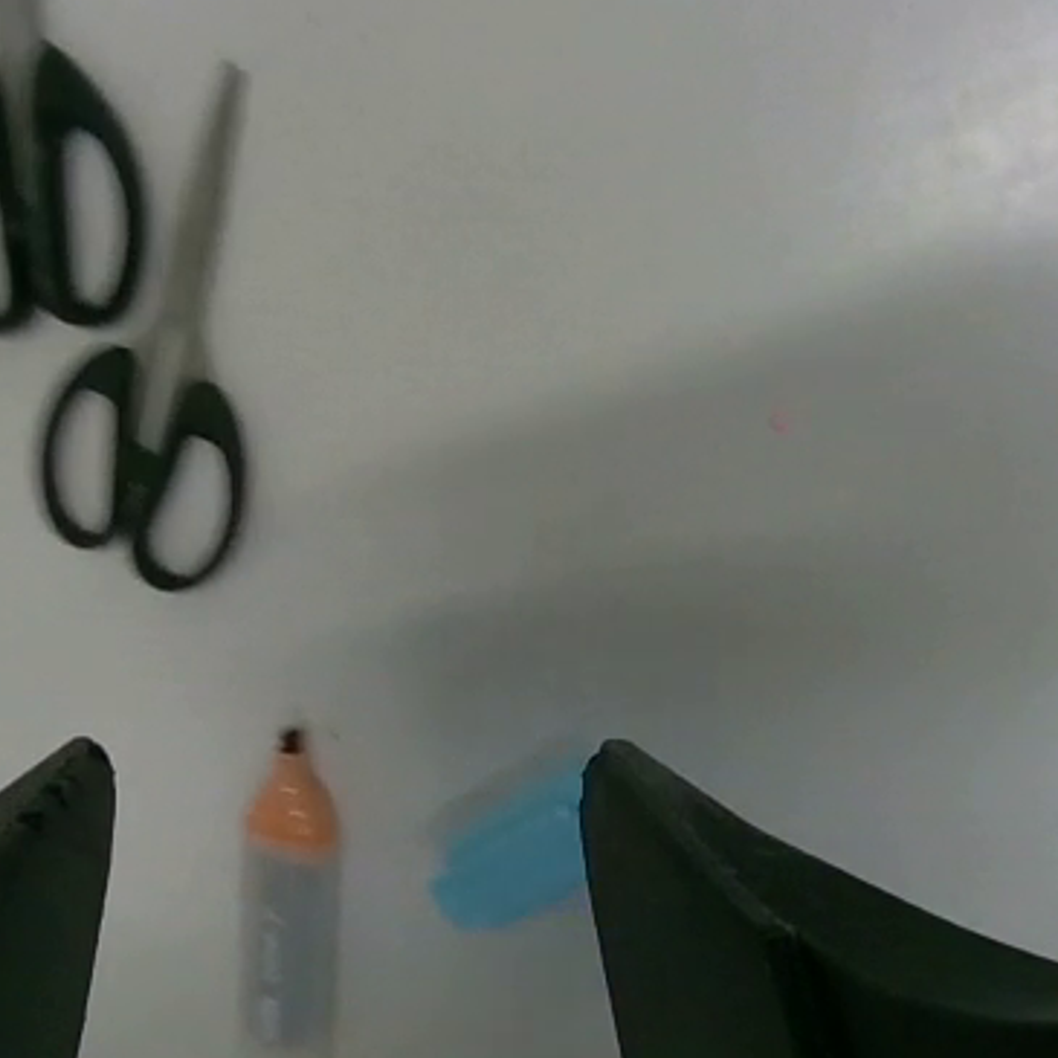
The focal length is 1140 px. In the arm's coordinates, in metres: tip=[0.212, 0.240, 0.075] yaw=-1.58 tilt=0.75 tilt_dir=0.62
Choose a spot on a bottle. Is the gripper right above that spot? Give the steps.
Bottle: at (294, 833)
Going straight down, the gripper lands at: (578, 595)
Gap right in the image ≈ -0.062 m
Gap up in the image ≈ -0.062 m
Image right, in the arm's axes = (cos(yaw), sin(yaw)) = (cos(-1.58), sin(-1.58)) = (-0.009, -1.000)
Image up, in the arm's axes = (-sin(yaw), cos(yaw)) = (1.000, -0.009)
Move = gap right * image right + gap up * image up = -0.062 * (-0.009, -1.000) + (-0.062) * (1.000, -0.009) = (-0.061, 0.063) m
Target = tip + move = (0.212, 0.240) + (-0.061, 0.063) = (0.151, 0.303) m
Distance to move = sqrt((-0.061)^2 + 0.063^2) = 0.088 m
Lined up (within 0.02 m)? 0.088 >= 0.02, so no
